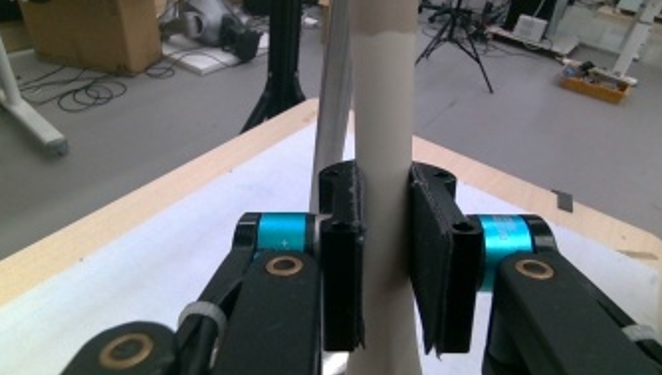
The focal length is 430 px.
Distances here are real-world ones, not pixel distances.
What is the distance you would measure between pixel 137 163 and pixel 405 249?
1.64 m

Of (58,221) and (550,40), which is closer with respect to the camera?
(58,221)

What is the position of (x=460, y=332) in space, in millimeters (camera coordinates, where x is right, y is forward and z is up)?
(24, 79, -27)

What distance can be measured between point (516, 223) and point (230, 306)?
2.11 inches

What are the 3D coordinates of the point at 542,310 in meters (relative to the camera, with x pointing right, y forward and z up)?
(0.030, 0.060, -0.017)

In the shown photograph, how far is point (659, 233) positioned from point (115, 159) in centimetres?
208.5

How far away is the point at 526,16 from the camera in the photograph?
10.879 ft

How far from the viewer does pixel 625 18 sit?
11.864 ft

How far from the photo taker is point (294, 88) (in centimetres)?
150.2

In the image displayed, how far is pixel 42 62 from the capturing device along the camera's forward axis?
2.13 m

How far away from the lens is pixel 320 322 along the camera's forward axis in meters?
0.06

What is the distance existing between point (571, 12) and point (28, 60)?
13.407ft

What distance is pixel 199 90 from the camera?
2085mm

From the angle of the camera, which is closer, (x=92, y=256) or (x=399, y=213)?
(x=399, y=213)

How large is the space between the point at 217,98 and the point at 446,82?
4.570 feet

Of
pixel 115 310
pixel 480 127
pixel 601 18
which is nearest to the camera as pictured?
pixel 115 310

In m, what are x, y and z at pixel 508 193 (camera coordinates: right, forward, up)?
(0.257, 0.617, -0.008)

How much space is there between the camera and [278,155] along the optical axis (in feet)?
1.98

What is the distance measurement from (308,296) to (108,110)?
2.05 meters

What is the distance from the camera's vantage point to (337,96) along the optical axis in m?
0.24

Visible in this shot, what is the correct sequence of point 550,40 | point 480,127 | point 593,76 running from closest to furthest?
point 480,127 < point 593,76 < point 550,40

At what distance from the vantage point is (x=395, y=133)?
0.09 meters

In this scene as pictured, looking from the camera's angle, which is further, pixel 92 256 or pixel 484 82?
pixel 484 82
